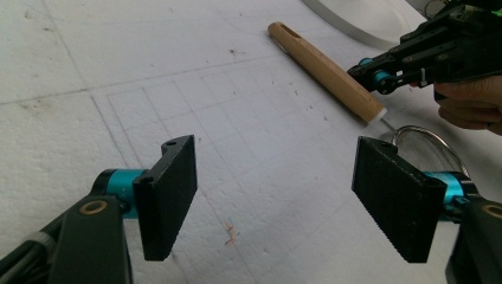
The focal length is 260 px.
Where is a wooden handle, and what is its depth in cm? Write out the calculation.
Position in the image: (333, 78)
Endpoints: (272, 24), (379, 118)
Apparent span = √((379 − 272)² + (118 − 24)²) = 142 px
Actual span ≈ 12.3 cm
Distance = focal length × actual span ÷ apparent span = 260 × 12.3 ÷ 142 = 22.5 cm
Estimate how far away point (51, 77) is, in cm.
13.1
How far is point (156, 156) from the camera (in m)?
0.13
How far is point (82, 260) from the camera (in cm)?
4.8
